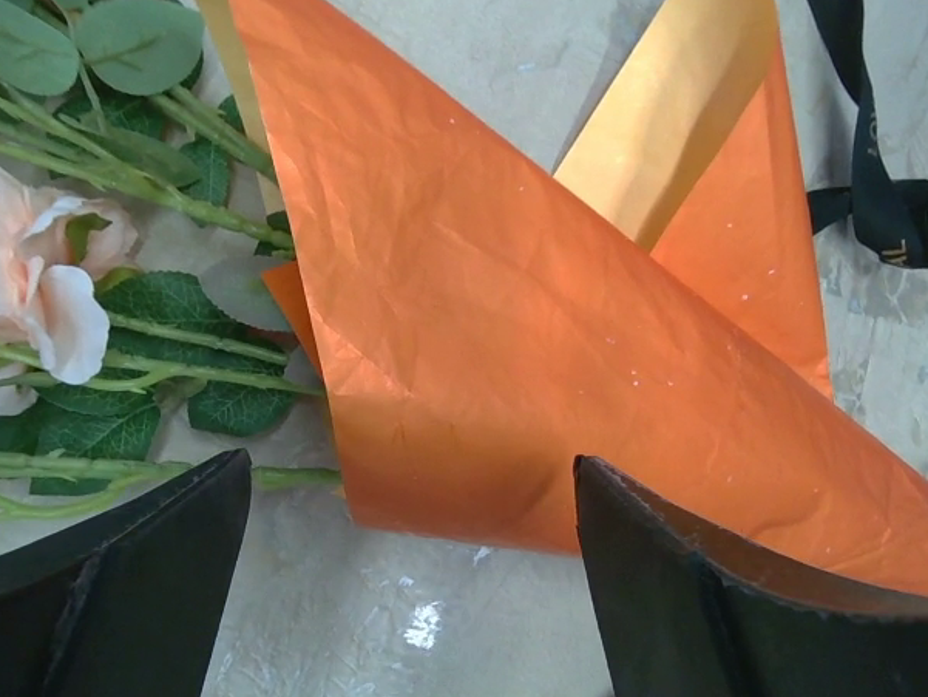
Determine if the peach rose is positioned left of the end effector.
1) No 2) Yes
2)
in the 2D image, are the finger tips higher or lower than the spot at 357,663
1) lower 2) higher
2)
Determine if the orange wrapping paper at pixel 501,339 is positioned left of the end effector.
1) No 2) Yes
1)
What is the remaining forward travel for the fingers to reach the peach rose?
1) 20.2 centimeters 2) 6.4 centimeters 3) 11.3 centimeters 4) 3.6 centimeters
4)
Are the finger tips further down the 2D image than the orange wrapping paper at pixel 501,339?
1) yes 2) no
1)
